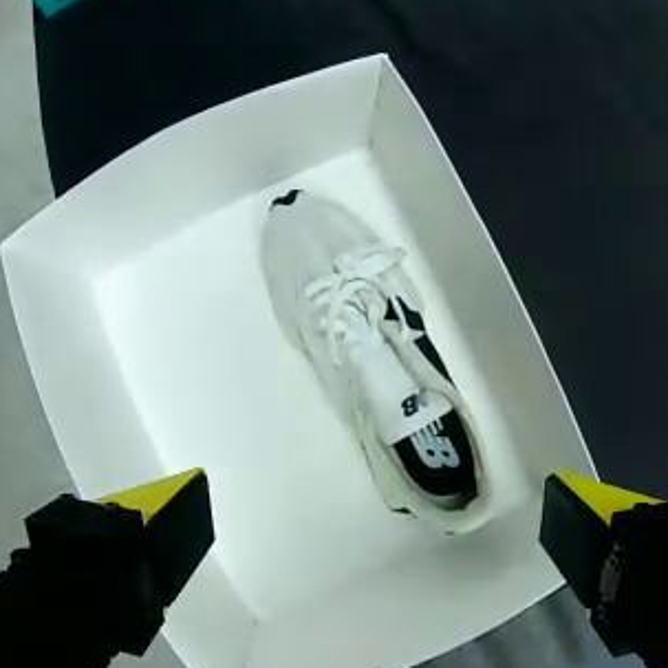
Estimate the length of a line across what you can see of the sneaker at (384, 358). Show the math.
Real size ~ 8.3 cm
Edges: (323, 383), (430, 340)
Apparent size = sqrt((430 - 323)**2 + (383 - 340)**2) = 115 px
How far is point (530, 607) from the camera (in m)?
0.384
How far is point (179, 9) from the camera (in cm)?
43.2
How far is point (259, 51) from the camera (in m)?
0.431
